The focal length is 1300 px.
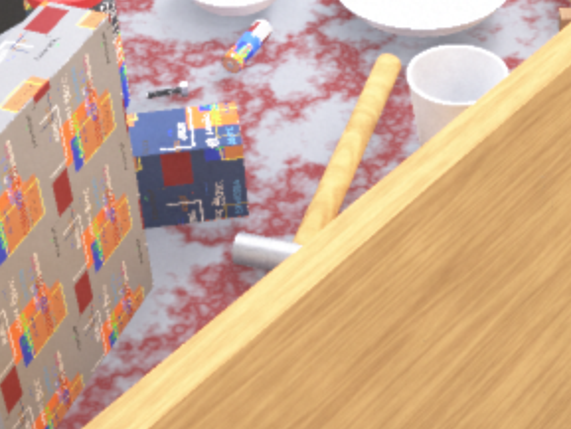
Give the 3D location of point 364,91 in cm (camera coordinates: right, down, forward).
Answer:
(7.4, -11.5, 121.6)

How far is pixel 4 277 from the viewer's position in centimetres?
84.6

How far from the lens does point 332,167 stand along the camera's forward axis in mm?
1135

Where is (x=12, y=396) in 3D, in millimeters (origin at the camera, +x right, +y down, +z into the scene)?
(-187, 124, 895)

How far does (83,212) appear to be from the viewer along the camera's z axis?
926mm

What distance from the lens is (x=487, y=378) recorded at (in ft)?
2.500

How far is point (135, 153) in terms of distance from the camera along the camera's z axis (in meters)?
1.072

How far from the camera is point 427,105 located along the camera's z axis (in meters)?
1.115

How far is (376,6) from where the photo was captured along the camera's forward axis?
1355 mm

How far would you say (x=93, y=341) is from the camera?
3.254 ft

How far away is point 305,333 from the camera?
56.8 centimetres
